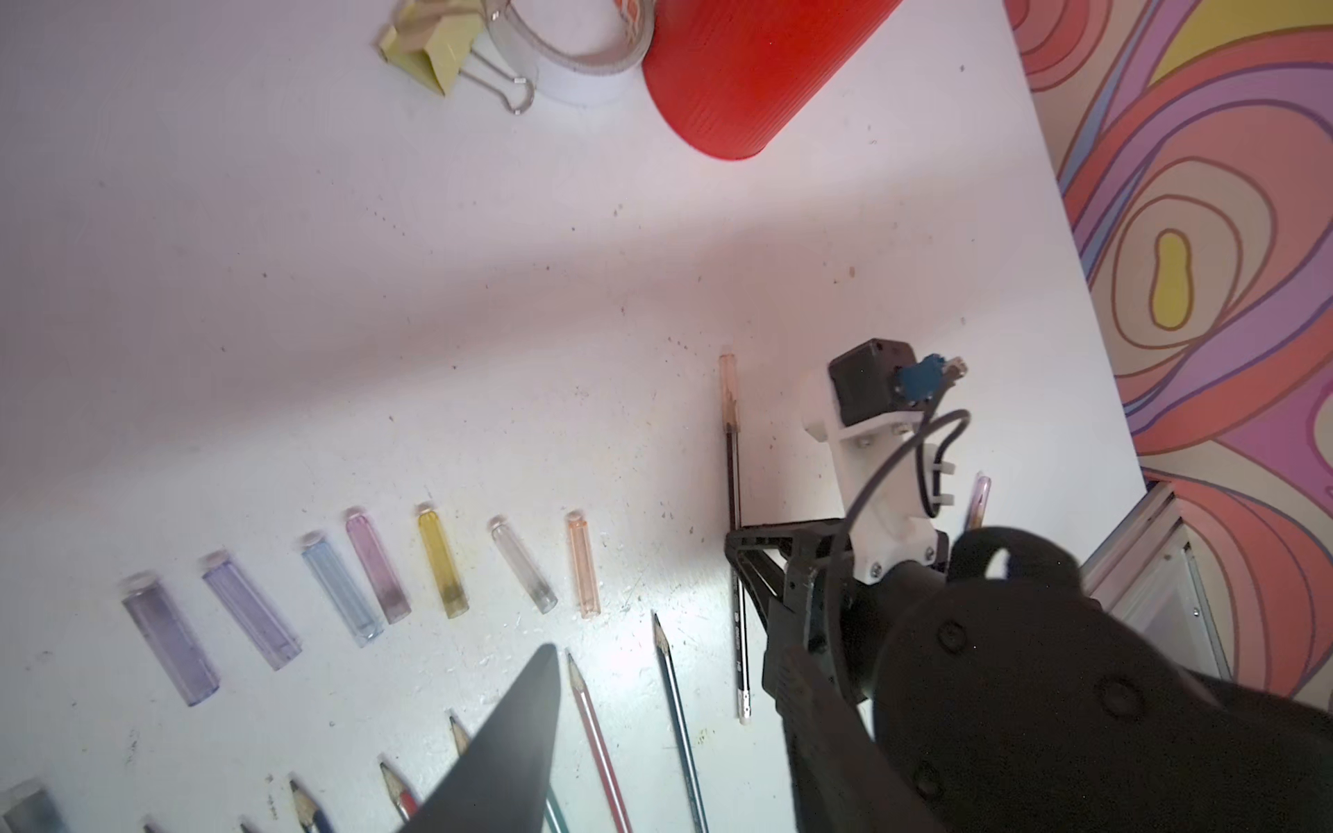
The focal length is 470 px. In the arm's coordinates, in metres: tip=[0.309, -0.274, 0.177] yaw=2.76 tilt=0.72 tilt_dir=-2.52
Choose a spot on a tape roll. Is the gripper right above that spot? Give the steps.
Tape roll: pixel (580, 79)
Going straight down, the gripper lands at: (536, 550)
Gap right in the picture ≈ 0.013 m
Gap up in the picture ≈ 0.236 m
Picture right, in the arm's axes = (cos(yaw), sin(yaw)) = (cos(2.76), sin(2.76)) = (-0.928, 0.372)
Picture up, in the arm's axes = (-sin(yaw), cos(yaw)) = (-0.372, -0.928)
Move = gap right × picture right + gap up × picture up = 0.013 × (-0.928, 0.372) + 0.236 × (-0.372, -0.928) = (-0.100, -0.214) m
New position = tip + move = (0.309, -0.274) + (-0.100, -0.214) = (0.209, -0.488) m
Distance to move = √((-0.100)² + (-0.214)²) = 0.236 m
Lined up (within 0.02 m)? 0.236 ≥ 0.02, so no
